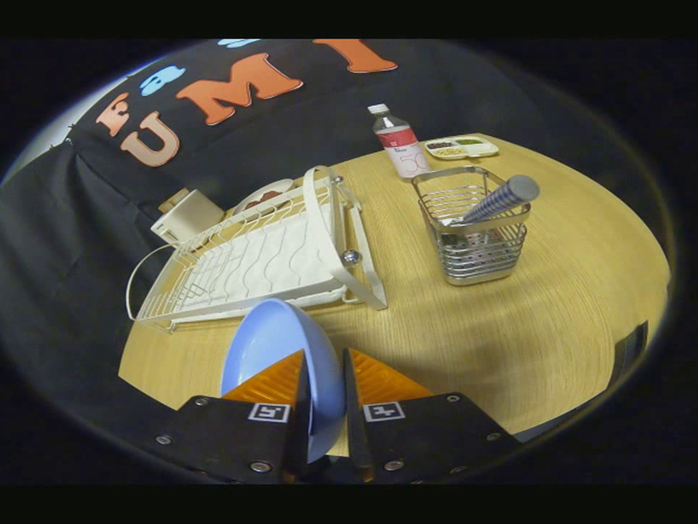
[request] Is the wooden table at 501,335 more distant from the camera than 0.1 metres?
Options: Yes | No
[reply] Yes
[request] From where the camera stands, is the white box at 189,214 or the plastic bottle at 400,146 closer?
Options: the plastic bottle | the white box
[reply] the plastic bottle
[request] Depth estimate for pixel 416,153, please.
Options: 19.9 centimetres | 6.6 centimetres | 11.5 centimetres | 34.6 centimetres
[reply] 34.6 centimetres
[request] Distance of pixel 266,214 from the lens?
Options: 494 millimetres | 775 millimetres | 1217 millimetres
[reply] 494 millimetres
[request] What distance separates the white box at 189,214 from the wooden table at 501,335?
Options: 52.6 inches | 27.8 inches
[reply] 27.8 inches
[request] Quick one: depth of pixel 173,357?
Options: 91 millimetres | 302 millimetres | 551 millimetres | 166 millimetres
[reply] 302 millimetres
